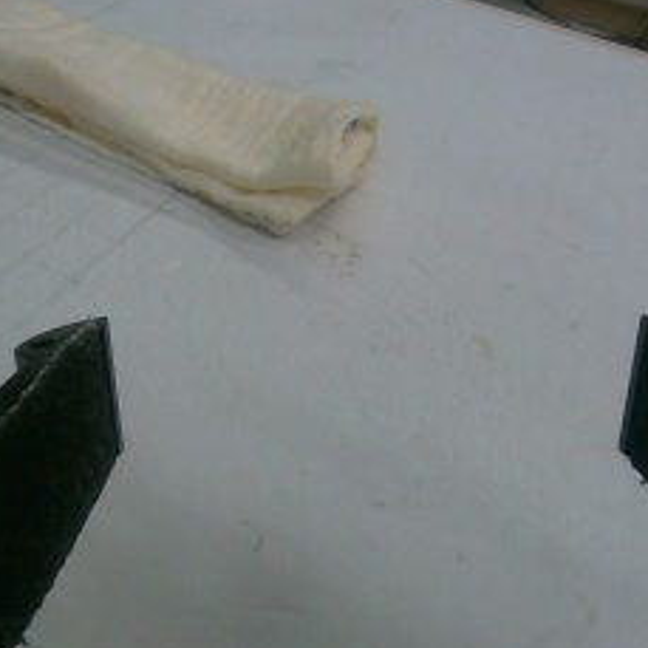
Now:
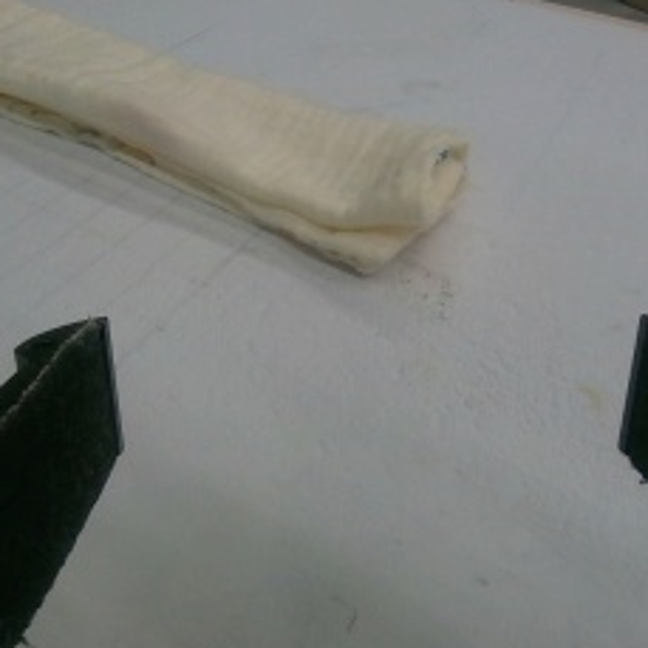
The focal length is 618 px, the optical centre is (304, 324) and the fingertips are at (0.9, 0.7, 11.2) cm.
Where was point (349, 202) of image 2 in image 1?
[264, 165]
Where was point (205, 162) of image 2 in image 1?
[122, 124]
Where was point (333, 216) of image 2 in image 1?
[247, 178]
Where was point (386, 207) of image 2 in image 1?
[298, 170]
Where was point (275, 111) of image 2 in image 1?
[194, 79]
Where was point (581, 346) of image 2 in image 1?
[475, 302]
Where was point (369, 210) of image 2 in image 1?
[282, 173]
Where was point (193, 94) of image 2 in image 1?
[111, 58]
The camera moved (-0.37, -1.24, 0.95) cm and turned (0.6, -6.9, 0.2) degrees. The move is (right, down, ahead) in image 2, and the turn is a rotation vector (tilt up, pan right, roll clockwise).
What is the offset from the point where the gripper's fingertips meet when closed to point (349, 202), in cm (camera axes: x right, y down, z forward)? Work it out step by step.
Match in image 1: (264, 165)
Lens distortion: small
Without the rotation = (264, 165) rotated by (-0.6, 6.9, -0.2) degrees = (338, 172)
Parallax in y = 172 − 202 = -30 px
Pixels from centre = 172 − 324 = -152 px
Depth = (focal length × move down − pixels from centre × move ahead) ÷ parallax = (618 × (-1.24) − (-152) × 0.95) ÷ (-30) = (-766.32 − (-144.4)) ÷ (-30) = -621.92 ÷ (-30) = 20.7 cm
Right of the camera = (x − centre x) × depth ÷ focal length = (349 − 304) × 20.7 ÷ 618 = 1.5 cm
Down from the camera = (y − centre y) × depth ÷ focal length = (202 − 324) × 20.7 ÷ 618 = -4.1 cm
From the fingertips = (right, down, depth) − fingertips = (1.5, -4.1, 20.7) − (0.9, 0.7, 11.2) = (0.6, -4.8, 9.5) cm
Between the fingers? no
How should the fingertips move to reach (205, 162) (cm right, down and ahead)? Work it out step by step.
Match in image 1: (122, 124)
Lens distortion: small
Without the rotation = (122, 124) rotated by (-0.6, 6.9, -0.2) degrees = (200, 137)
Parallax in y = 137 − 162 = -25 px
Pixels from centre = 137 − 324 = -187 px
Depth = (focal length × move down − pixels from centre × move ahead) ÷ parallax = (618 × (-1.24) − (-187) × 0.95) ÷ (-25) = (-766.32 − (-177.65)) ÷ (-25) = -588.67 ÷ (-25) = 23.5 cm
Right of the camera = (x − centre x) × depth ÷ focal length = (205 − 304) × 23.5 ÷ 618 = -3.8 cm
Down from the camera = (y − centre y) × depth ÷ focal length = (162 − 324) × 23.5 ÷ 618 = -6.2 cm
From the fingertips = (right, down, depth) − fingertips = (-3.8, -6.2, 23.5) − (0.9, 0.7, 11.2) = (-4.7, -6.9, 12.3) cm
Between the fingers? no
